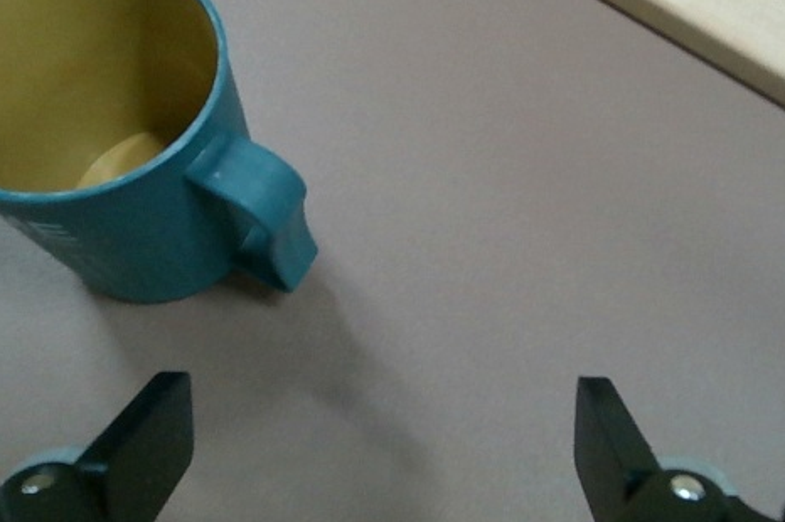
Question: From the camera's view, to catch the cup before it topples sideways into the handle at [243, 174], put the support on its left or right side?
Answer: right

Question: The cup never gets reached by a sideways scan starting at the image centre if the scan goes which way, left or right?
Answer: right

